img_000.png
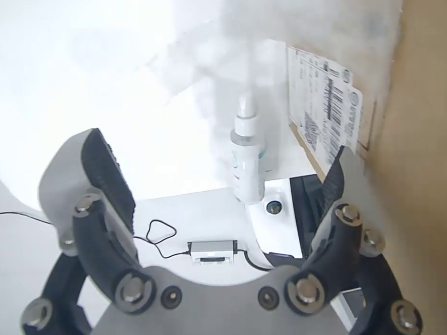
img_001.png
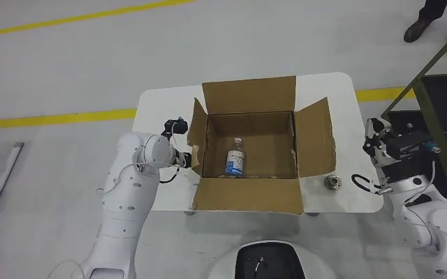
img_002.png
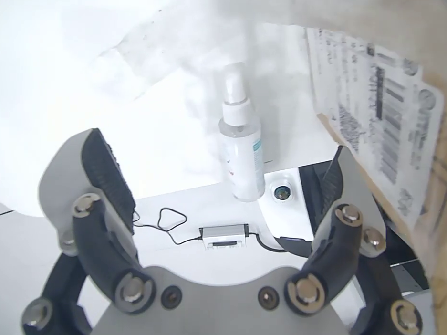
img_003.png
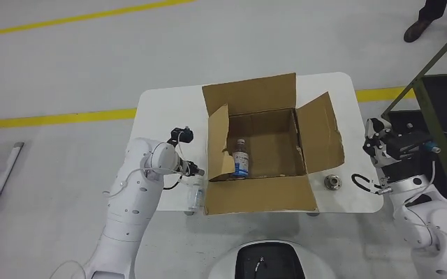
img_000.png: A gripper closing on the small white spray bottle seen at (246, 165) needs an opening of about 4 cm.
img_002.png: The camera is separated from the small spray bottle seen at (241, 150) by 21 cm.
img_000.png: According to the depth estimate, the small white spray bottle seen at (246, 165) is 25 cm from the camera.
